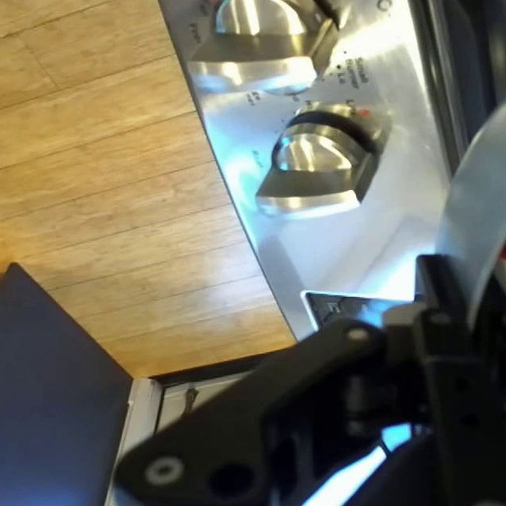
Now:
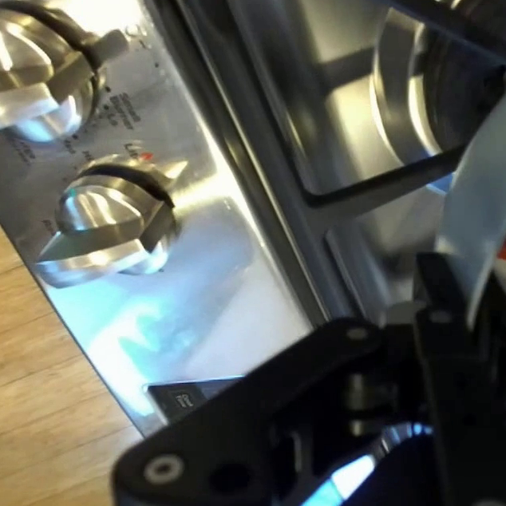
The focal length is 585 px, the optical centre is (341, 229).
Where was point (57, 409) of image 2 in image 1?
[155, 262]
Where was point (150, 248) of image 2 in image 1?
[359, 199]
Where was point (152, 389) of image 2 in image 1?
[308, 294]
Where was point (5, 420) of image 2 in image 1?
[111, 265]
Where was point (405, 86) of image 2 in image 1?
out of view
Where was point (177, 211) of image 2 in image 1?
[377, 161]
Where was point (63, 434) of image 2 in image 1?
[159, 284]
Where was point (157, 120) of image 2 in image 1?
[383, 83]
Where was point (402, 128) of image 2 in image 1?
out of view
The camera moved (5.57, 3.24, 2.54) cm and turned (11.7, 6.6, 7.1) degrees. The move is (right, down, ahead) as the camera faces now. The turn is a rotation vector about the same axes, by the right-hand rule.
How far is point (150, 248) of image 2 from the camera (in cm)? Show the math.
Match in image 1: (359, 199)
Lens distortion: small
Without the rotation = (359, 199) rotated by (-11.7, -6.6, -7.1) degrees = (295, 321)
Disparity in x = 295 - 150 = 145 px
Pixels from centre = 295 - 341 = -46 px
Depth = (focal length · move right - pixels from centre · move ahead) / disparity = (585 · 5.57 - (-46) · 2.54) / 145 = (3258.45 - (-116.84)) / 145 = 3375.29 / 145 = 23.3 cm
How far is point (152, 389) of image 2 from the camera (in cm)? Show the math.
Match in image 1: (308, 294)
Lens distortion: small
Without the rotation = (308, 294) rotated by (-11.7, -6.6, -7.1) degrees = (253, 429)
Disparity in x = 253 - 152 = 101 px
Pixels from centre = 253 - 341 = -88 px
Depth = (focal length · move right - pixels from centre · move ahead) / disparity = (585 · 5.57 - (-88) · 2.54) / 101 = (3258.45 - (-223.52)) / 101 = 3481.97 / 101 = 34.5 cm
